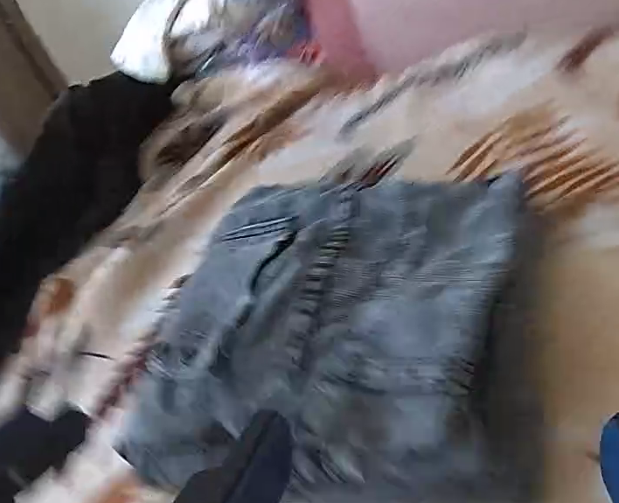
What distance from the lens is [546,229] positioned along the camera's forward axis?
11.30 inches

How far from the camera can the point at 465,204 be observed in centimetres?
28.9

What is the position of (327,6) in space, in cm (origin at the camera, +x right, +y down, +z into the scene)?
(1.0, -31.9, 65.5)

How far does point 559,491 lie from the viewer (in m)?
0.177

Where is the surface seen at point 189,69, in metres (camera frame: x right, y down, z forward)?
(-0.202, -0.284, 0.810)

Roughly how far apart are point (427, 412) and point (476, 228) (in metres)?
0.111

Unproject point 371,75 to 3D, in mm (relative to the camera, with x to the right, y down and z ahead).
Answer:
(71, -223, 657)

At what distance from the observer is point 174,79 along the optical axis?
829mm

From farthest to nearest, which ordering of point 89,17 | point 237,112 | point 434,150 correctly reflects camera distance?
point 89,17, point 237,112, point 434,150

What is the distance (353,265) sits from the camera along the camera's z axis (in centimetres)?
29.0

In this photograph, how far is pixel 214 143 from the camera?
682 mm

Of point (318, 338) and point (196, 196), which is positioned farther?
point (196, 196)

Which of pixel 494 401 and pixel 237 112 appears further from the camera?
pixel 237 112

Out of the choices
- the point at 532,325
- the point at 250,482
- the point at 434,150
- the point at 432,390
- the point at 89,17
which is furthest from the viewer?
the point at 89,17

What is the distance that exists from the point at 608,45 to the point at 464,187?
0.895 ft

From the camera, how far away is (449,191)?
30.2 cm

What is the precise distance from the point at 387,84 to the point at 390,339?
41.7cm

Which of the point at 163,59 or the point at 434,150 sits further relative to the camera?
the point at 163,59

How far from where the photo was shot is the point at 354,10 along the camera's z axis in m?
0.626

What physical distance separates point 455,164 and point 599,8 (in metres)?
0.282

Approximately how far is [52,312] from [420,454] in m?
0.479

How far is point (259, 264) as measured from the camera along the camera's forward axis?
0.325 m

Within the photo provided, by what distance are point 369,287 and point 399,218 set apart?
46 millimetres
